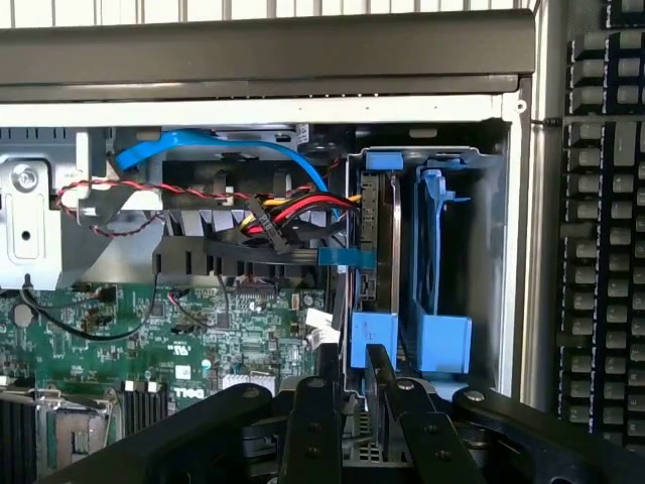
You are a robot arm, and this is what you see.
<question>Given 0.045 meters, is the surface at column 210, row 427 nearer the camera than that?</question>
<answer>No.</answer>
<question>Let me know whether the surface at column 613, row 350 is farther from the camera than 0.63 meters.</question>
<answer>No.</answer>
<question>Let me know the depth of the surface at column 36, row 357. (Unit: m)</question>
<answer>0.358 meters.</answer>
